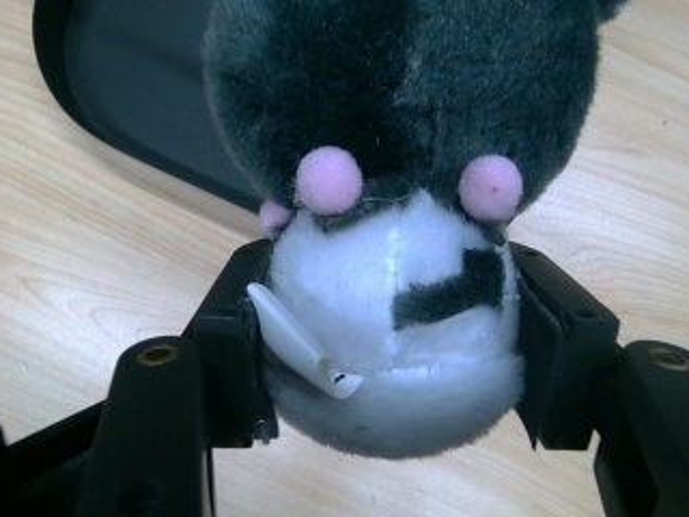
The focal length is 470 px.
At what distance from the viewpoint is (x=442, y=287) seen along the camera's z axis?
0.237 feet

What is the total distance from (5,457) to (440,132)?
0.07m

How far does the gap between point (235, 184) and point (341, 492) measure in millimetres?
192

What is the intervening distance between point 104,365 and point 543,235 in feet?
0.90

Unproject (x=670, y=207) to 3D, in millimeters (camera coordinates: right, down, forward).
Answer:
(201, -31, 285)

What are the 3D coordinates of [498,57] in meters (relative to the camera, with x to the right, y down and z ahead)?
(0.021, -0.028, 0.064)

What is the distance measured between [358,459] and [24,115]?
29.0cm

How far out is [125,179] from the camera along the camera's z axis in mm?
283

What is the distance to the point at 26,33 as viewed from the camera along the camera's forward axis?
28.9 cm

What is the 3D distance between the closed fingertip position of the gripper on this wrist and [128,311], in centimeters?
21.7

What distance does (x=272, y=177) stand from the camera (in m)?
0.07

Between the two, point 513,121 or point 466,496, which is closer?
point 513,121

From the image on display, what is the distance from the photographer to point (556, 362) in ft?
0.24

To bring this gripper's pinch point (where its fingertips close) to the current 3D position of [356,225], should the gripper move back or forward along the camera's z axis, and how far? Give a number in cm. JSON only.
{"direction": "back", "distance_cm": 3.9}

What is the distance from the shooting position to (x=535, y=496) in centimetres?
27.4

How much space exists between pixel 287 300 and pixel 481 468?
24.4 centimetres

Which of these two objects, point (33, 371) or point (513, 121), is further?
point (33, 371)

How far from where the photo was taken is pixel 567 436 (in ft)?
0.25

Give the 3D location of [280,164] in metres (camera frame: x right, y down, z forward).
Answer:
(-0.010, -0.015, 0.073)

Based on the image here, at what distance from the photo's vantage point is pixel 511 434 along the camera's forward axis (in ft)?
0.90

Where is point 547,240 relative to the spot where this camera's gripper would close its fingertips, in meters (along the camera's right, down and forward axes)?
(0.114, -0.018, 0.171)

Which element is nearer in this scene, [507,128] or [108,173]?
[507,128]

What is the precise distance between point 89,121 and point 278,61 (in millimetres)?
259

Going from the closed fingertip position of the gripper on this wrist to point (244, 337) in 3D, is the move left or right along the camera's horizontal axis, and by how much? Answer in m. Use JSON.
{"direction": "left", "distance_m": 0.025}

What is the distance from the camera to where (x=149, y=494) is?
48 millimetres
